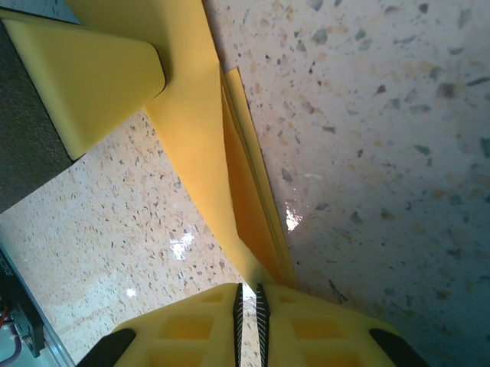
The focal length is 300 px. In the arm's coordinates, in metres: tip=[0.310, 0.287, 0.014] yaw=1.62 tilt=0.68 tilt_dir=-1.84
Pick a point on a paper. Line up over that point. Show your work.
Paper: at (199, 130)
Going straight down, the gripper lands at: (261, 288)
Error right in the image: about -0.024 m
Error up in the image: about 0.050 m
Image right, in the arm's axes = (cos(yaw), sin(yaw)) = (cos(1.62), sin(1.62)) = (-0.049, 0.999)
Image up, in the arm's axes = (-sin(yaw), cos(yaw)) = (-0.999, -0.049)
Move = error right * image right + error up * image up = -0.024 * (-0.049, 0.999) + 0.050 * (-0.999, -0.049) = (-0.049, -0.026) m
New position = tip + move = (0.310, 0.287) + (-0.049, -0.026) = (0.261, 0.261) m
Length of the move = sqrt((-0.049)^2 + (-0.026)^2) = 0.055 m
Lined up to begin with (within 0.02 m)? 0.055 >= 0.02, so no
